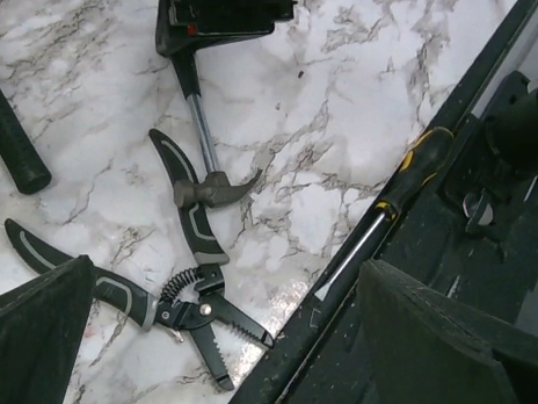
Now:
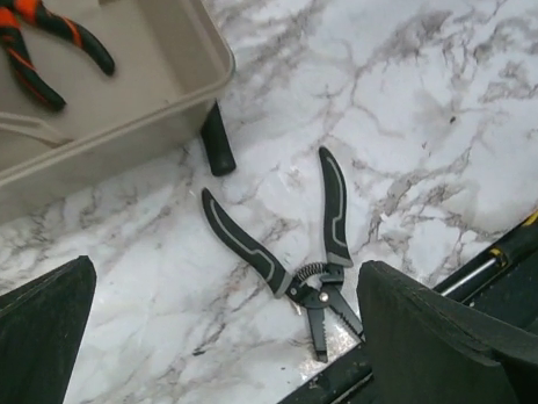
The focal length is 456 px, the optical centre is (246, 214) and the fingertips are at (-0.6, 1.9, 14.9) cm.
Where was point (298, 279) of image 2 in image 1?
[168, 297]
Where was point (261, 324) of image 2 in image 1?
[134, 370]
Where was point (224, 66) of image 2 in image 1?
out of view
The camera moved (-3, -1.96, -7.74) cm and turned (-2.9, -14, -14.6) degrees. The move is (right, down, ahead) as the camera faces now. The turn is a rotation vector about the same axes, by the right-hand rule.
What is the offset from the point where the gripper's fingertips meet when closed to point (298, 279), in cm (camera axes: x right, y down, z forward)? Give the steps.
Match in image 1: (168, 297)
Lens distortion: small
With the camera's turn undone = (168, 297) rotated by (2.9, 14, 14.6) degrees = (264, 265)
Disparity in x = 264 − 298 = -34 px
Pixels from centre = 264 − 246 = 18 px
Depth = (focal length × move right − pixels from centre × move ahead) / disparity = (456 × (-3) − 18 × (-7.74)) / (-34) = (-1368 − (-139.32)) / (-34) = -1228.68 / (-34) = 36.1 cm
Right of the camera = (x − centre x) × depth / focal length = (298 − 246) × 36.1 / 456 = 4.1 cm
Down from the camera = (y − centre y) × depth / focal length = (279 − 214) × 36.1 / 456 = 5.1 cm
Offset = (right, down, depth) − fingertips = (4.1, 5.1, 36.1) − (-0.6, 1.9, 14.9) = (4.7, 3.2, 21.2) cm
Between the fingers? no
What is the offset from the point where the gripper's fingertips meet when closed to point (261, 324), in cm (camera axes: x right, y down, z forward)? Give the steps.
Match in image 1: (134, 370)
Lens distortion: small
With the camera's turn undone = (134, 370) rotated by (2.9, 14, 14.6) degrees = (217, 322)
Disparity in x = 217 − 261 = -44 px
Pixels from centre = 217 − 246 = -29 px
Depth = (focal length × move right − pixels from centre × move ahead) / disparity = (456 × (-3) − (-29) × (-7.74)) / (-44) = (-1368 − 224.46) / (-44) = -1592.46 / (-44) = 36.2 cm
Right of the camera = (x − centre x) × depth / focal length = (261 − 246) × 36.2 / 456 = 1.2 cm
Down from the camera = (y − centre y) × depth / focal length = (324 − 214) × 36.2 / 456 = 8.7 cm
Offset = (right, down, depth) − fingertips = (1.2, 8.7, 36.2) − (-0.6, 1.9, 14.9) = (1.8, 6.8, 21.3) cm
Between the fingers? no
